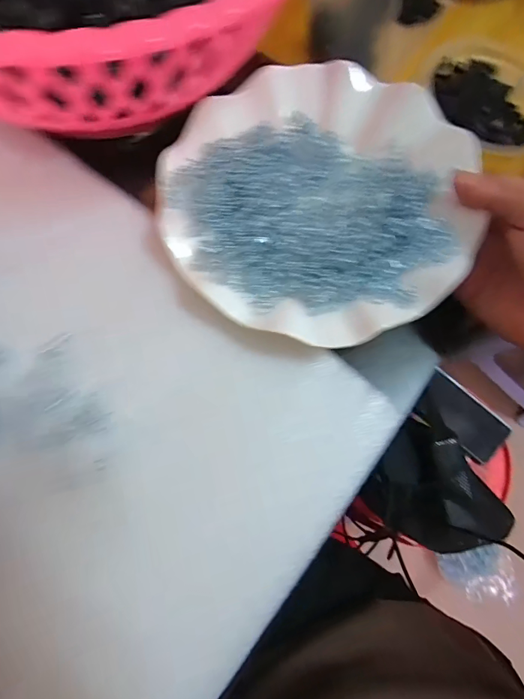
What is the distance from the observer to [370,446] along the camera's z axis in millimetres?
214

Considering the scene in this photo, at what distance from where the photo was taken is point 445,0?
674 mm

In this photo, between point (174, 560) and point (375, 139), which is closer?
point (174, 560)

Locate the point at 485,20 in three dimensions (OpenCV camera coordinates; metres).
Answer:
(0.407, -0.599, 0.706)

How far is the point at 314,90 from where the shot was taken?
25.6 cm

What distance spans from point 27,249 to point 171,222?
0.283ft

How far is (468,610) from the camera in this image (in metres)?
0.797

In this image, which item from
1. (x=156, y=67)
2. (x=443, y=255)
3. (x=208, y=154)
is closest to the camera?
(x=156, y=67)

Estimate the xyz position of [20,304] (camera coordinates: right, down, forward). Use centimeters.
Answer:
(-13.6, -2.5, 21.8)

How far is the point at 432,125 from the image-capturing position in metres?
0.242

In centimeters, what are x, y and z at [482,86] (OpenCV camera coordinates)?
(34.5, -41.2, 60.6)

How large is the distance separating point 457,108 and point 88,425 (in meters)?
0.697

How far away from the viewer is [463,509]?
53.8 cm

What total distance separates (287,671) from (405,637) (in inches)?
3.27

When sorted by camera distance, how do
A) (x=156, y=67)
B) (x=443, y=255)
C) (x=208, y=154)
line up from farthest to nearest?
(x=208, y=154), (x=443, y=255), (x=156, y=67)

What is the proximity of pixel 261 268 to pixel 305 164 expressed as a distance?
0.271 feet

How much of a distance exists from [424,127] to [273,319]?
0.160 meters

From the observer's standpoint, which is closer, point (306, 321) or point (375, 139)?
point (306, 321)

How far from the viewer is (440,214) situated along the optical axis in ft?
0.713

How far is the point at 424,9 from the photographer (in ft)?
2.265

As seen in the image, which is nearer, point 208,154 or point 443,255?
point 443,255

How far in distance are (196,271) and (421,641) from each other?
0.927 ft

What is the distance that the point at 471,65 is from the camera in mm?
660
